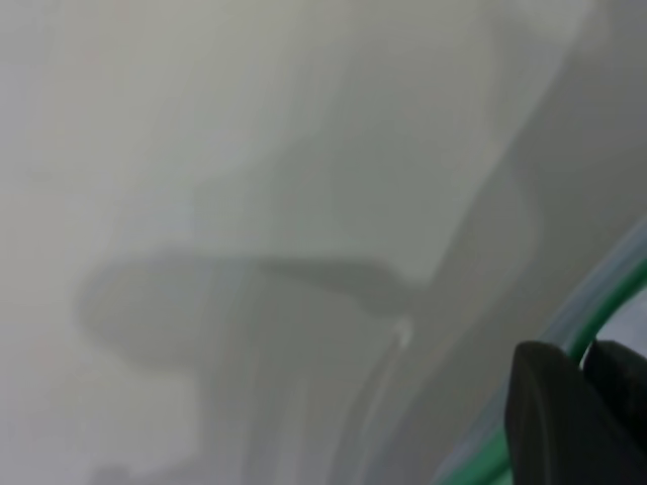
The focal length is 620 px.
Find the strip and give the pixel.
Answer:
(596, 314)

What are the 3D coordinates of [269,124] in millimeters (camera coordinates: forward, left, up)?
(202, 20, 41)

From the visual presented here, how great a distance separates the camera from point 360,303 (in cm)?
20.1

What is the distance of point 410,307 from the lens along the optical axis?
20.3cm

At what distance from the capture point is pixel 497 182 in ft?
0.689

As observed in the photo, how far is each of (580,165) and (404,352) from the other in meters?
0.089

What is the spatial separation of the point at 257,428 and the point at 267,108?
10.2 centimetres

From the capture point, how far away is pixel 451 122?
212 millimetres

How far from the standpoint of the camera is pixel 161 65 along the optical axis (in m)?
0.198

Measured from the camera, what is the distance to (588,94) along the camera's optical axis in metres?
0.221

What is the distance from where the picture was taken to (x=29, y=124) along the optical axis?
0.630 feet

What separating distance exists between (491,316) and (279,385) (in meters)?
0.074

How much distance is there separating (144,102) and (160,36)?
2.2cm

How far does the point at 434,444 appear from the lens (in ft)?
0.670

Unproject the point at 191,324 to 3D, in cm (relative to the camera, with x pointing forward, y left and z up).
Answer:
(19.4, 4.3, -2.4)
